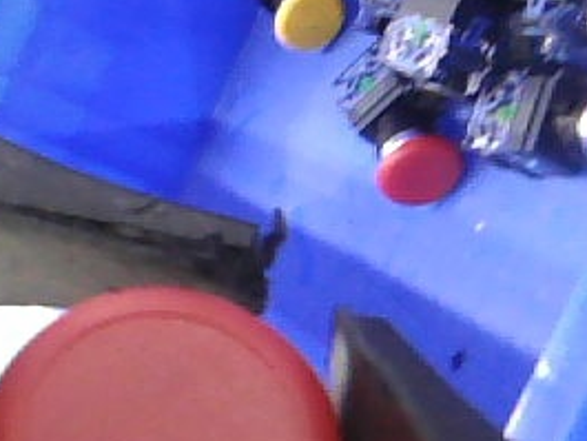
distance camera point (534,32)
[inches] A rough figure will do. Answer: 18 inches
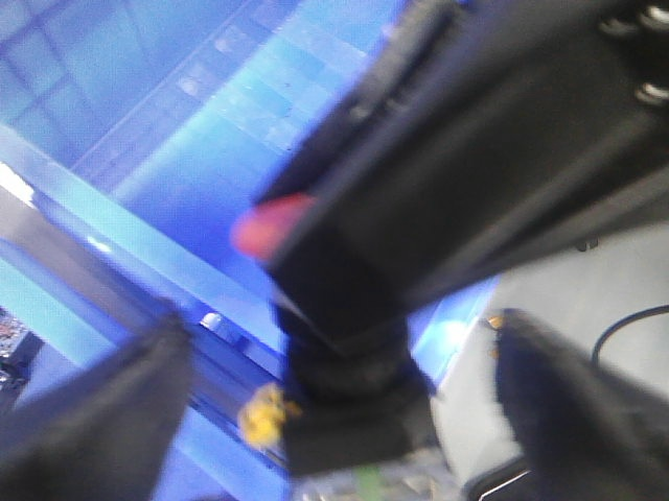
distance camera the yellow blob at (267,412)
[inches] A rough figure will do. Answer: 6 inches
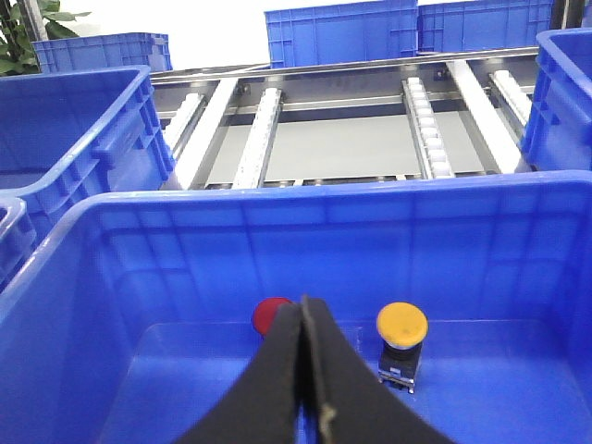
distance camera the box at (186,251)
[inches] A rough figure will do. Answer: 16 inches
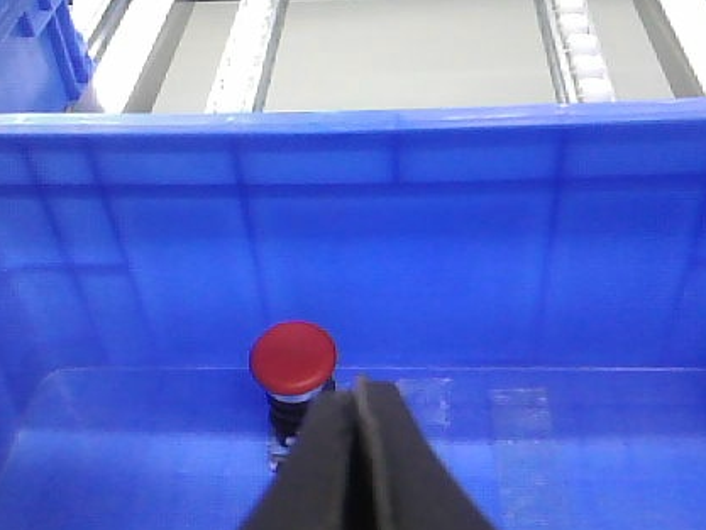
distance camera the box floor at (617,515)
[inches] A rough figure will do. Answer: 15 inches
